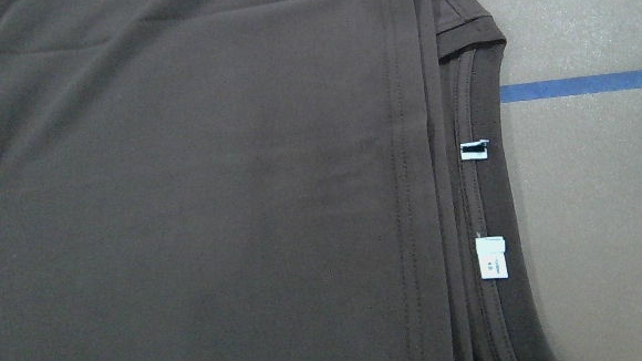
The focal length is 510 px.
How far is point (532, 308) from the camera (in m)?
0.23
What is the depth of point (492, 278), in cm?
23.7
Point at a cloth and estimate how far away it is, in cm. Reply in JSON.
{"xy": [247, 82], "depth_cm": 31.6}
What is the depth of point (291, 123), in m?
0.30
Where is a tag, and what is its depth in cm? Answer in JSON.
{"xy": [490, 248], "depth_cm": 24.1}
